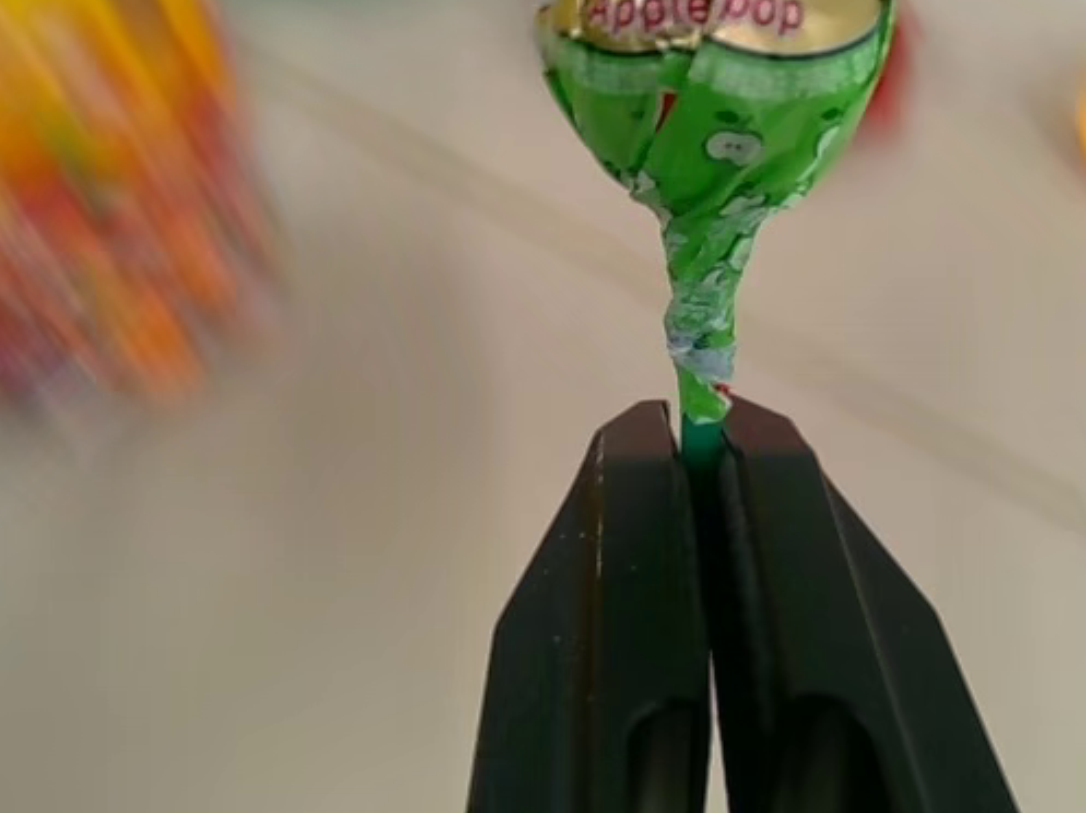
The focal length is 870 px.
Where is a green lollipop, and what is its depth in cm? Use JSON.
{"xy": [713, 38], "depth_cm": 7.6}
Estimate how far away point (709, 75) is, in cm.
7.7
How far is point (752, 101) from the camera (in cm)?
7.8
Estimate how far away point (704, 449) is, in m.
0.08
